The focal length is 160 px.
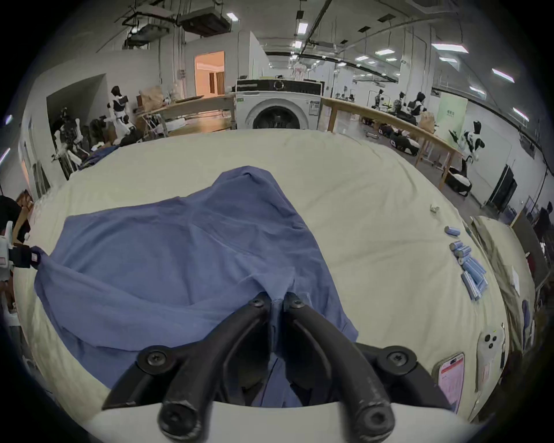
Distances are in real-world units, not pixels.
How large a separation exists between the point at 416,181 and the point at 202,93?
7198 millimetres

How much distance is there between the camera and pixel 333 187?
0.333 m

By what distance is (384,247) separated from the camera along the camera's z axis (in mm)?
226

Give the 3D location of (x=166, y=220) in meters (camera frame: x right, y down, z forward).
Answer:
(-0.171, -0.002, 0.219)

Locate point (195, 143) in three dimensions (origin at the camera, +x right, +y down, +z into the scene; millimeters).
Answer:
(-322, -311, 553)

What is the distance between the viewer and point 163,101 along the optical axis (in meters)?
0.989

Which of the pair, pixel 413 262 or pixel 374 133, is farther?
pixel 374 133

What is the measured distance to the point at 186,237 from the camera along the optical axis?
19.9 cm

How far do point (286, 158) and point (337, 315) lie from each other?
0.390 metres

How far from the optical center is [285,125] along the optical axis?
1.083m

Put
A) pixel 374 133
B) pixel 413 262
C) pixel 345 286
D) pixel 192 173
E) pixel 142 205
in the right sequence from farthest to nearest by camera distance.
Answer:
1. pixel 374 133
2. pixel 192 173
3. pixel 142 205
4. pixel 413 262
5. pixel 345 286

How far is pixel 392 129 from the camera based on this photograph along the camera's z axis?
3.274 metres

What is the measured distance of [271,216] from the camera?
23.5cm

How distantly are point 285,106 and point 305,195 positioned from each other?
3.225 ft

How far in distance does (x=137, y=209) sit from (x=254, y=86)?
107.3 cm

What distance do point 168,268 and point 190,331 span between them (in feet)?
0.329

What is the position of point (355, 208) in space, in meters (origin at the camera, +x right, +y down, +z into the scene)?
(0.149, -0.024, 0.288)

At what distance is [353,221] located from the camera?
264mm

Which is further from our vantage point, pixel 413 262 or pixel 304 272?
pixel 413 262

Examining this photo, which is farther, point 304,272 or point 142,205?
point 142,205

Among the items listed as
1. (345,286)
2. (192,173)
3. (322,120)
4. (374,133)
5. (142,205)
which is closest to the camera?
(345,286)

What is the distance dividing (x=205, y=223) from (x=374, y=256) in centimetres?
24.8

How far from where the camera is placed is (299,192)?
31.2 centimetres
